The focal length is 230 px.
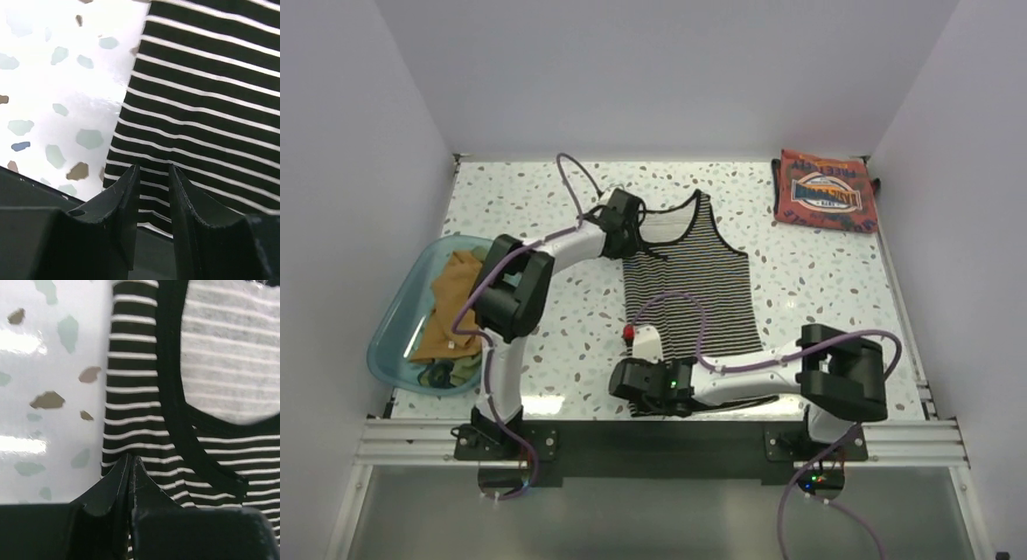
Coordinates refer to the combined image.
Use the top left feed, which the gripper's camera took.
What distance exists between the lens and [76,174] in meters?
0.168

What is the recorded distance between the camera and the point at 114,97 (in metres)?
0.145

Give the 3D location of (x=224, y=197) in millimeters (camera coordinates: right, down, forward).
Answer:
(57, 39, 150)

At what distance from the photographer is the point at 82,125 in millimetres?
156

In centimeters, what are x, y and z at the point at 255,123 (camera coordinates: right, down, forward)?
(6.9, -1.0, 13.2)

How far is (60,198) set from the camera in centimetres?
17.6

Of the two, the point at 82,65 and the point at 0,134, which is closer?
the point at 82,65

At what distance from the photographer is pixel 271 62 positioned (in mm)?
121

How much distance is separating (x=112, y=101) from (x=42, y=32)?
5.8 centimetres

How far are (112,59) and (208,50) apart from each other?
5.6 centimetres

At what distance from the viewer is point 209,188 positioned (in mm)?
151

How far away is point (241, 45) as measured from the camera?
0.121 metres

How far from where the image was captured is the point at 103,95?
0.480ft

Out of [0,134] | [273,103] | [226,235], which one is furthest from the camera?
[0,134]

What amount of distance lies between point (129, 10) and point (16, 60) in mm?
80

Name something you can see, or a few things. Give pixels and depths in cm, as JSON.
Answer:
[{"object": "hem", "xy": [108, 164], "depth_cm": 16.0}]
